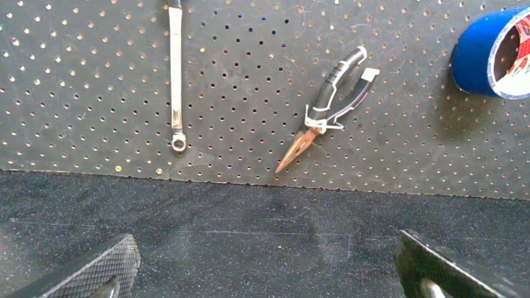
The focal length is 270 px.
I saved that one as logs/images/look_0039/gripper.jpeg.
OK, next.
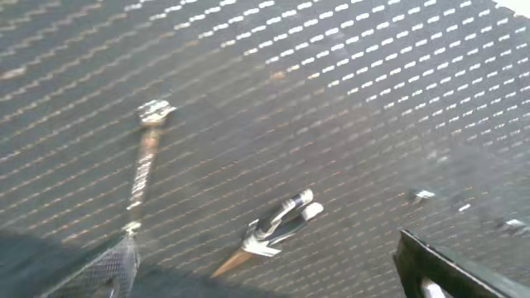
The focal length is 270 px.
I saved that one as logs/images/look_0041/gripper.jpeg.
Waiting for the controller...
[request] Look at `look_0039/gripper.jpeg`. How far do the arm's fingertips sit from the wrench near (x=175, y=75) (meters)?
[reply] 0.263 meters
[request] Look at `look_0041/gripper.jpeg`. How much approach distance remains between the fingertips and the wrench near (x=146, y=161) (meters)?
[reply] 0.208 meters
